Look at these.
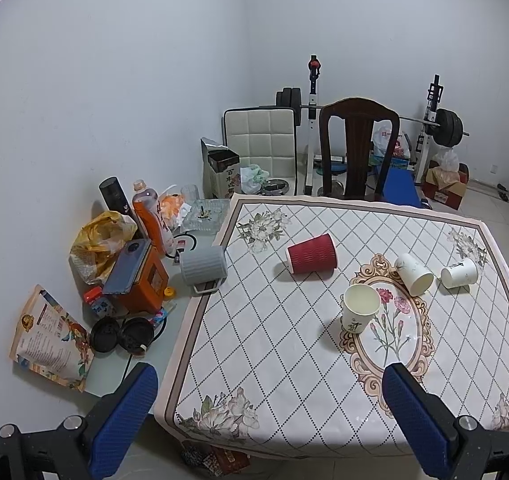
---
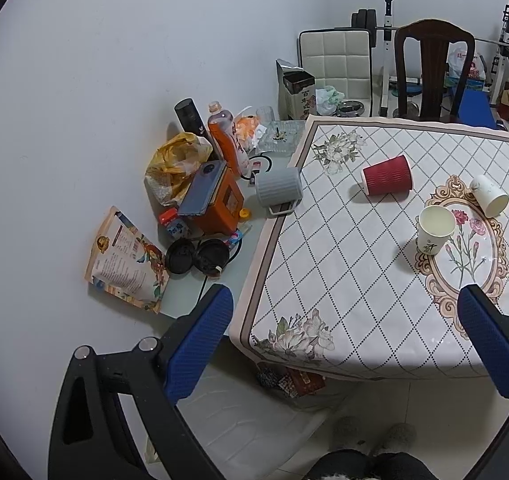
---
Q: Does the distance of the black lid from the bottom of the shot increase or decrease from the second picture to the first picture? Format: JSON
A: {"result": "decrease"}
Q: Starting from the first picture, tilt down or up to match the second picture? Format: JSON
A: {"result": "down"}
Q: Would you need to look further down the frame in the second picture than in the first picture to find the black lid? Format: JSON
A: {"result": "no"}
